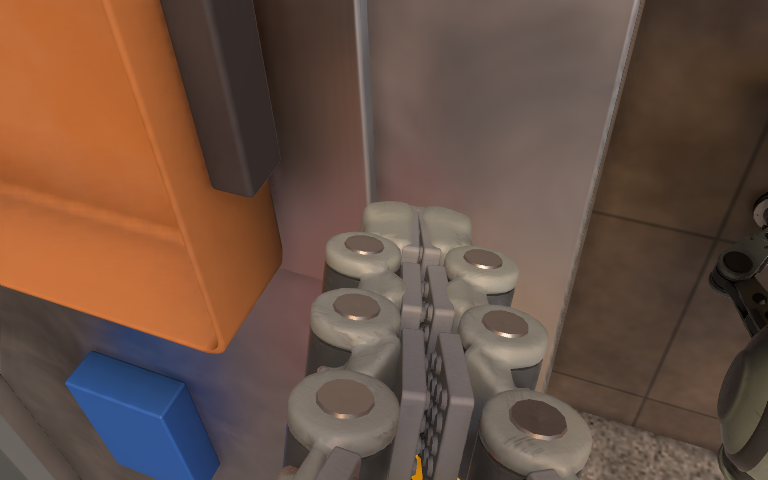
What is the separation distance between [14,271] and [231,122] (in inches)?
5.98

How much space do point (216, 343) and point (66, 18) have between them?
0.122m

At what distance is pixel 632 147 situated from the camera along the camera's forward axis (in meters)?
1.311

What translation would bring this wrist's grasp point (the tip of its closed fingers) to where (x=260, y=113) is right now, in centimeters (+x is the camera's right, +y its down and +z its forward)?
(-4.2, -4.5, 4.6)

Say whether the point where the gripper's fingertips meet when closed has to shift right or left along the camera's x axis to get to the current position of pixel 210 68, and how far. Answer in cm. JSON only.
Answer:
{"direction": "left", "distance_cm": 5.0}

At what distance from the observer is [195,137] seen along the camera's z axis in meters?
0.194

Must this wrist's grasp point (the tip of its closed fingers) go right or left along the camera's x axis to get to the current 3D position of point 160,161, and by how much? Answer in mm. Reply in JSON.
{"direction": "left", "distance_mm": 66}

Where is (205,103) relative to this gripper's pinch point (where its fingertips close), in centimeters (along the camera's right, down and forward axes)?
(-5.4, -4.5, 3.4)

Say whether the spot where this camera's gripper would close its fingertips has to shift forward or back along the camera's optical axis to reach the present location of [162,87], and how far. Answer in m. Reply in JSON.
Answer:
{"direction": "forward", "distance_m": 0.026}

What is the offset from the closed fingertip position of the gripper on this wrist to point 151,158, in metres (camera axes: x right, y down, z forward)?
(-0.095, -0.040, 0.112)

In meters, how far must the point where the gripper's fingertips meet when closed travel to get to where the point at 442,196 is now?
0.115

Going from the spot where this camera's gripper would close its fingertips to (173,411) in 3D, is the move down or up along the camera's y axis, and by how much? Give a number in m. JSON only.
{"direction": "down", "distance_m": 0.107}

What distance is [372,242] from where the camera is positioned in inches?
5.30

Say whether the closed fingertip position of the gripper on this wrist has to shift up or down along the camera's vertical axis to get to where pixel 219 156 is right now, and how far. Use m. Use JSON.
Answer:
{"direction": "up", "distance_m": 0.033}

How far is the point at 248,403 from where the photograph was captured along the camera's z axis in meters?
0.454

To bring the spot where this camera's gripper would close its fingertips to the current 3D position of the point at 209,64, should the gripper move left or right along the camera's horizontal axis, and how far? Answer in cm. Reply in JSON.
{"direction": "left", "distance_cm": 5.0}

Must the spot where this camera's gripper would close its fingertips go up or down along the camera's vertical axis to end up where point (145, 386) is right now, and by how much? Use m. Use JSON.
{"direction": "down", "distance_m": 0.091}

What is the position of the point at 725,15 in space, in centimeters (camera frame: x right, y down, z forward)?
(54.3, -35.7, 108.7)

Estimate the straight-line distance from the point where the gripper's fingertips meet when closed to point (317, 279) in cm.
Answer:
18.3

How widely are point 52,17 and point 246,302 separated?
0.382 ft
